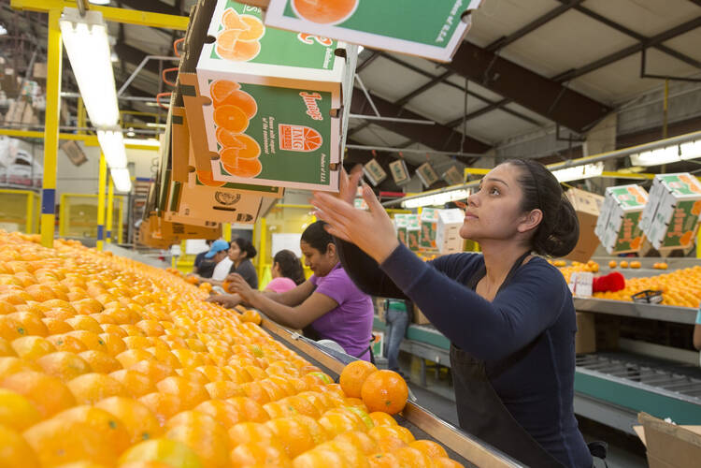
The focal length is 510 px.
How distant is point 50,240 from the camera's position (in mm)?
3611

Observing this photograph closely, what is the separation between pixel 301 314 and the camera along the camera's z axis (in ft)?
10.0

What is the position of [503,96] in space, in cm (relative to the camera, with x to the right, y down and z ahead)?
(326, -292, 1084)

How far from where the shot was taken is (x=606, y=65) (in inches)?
370

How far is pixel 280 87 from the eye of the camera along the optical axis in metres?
1.44

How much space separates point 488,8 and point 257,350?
311 inches

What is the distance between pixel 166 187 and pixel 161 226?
4.26ft

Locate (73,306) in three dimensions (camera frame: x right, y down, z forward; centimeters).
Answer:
(-89, 23, 163)

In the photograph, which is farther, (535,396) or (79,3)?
(79,3)

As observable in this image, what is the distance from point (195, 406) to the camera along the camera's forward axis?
1013 millimetres

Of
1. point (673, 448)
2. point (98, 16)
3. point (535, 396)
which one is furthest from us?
point (98, 16)

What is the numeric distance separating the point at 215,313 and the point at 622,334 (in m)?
4.29

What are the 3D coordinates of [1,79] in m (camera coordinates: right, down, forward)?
(-6.50, -2.88, 9.45)

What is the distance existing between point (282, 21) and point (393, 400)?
104 centimetres

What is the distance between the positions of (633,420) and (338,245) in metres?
3.07

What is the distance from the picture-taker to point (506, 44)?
9641 millimetres

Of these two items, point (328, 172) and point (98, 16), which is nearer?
point (328, 172)

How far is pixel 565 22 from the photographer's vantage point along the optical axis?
838 centimetres

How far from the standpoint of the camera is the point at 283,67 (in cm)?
141

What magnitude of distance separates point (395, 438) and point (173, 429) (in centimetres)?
55

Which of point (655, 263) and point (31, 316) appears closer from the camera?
point (31, 316)

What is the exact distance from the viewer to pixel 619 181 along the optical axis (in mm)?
11320

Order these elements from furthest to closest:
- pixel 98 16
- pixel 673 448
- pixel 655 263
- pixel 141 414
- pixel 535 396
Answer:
1. pixel 655 263
2. pixel 98 16
3. pixel 673 448
4. pixel 535 396
5. pixel 141 414
